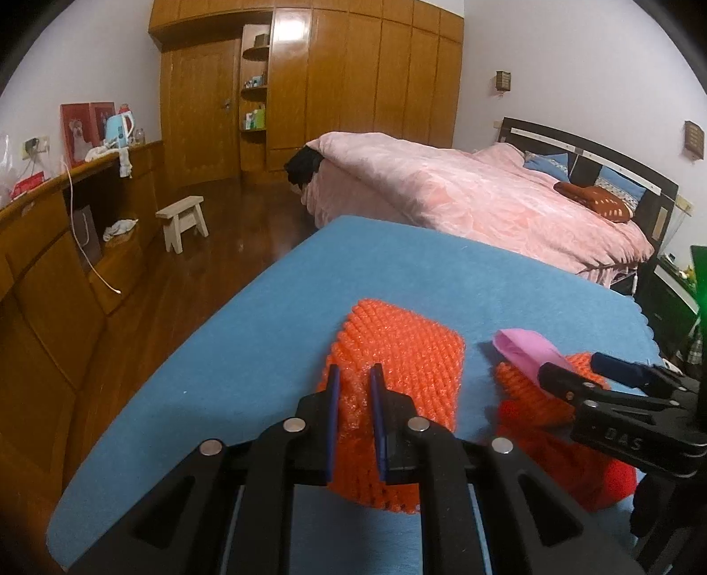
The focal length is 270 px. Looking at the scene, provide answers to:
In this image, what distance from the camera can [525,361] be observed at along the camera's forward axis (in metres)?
0.173

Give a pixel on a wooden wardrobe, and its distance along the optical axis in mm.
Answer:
[346, 74], 2215 mm

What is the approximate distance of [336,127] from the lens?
8.382ft

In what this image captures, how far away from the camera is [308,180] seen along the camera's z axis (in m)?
1.568

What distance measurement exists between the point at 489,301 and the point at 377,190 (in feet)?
1.860

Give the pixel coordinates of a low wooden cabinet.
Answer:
(65,248)

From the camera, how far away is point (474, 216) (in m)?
0.502

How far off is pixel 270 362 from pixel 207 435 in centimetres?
7.5

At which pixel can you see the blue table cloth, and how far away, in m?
(248, 319), 0.232 m

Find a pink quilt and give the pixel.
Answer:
(466, 194)

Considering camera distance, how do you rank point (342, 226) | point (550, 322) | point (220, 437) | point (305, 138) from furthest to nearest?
1. point (305, 138)
2. point (342, 226)
3. point (550, 322)
4. point (220, 437)

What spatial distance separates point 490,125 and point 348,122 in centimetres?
159.1

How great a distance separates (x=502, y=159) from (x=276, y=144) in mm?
2155

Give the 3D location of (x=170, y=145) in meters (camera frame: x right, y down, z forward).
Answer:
(-2.173, -1.734, 2.389)

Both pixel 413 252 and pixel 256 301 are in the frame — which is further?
pixel 413 252

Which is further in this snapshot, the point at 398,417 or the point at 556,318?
the point at 556,318

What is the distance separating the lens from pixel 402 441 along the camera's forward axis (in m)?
0.071

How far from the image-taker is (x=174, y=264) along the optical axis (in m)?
1.264

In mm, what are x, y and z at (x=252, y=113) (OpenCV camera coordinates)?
(-1039, -1818, 2284)

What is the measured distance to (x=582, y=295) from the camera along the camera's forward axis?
0.308 metres

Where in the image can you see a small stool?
(183, 221)

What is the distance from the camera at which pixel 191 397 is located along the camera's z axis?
15.8 cm
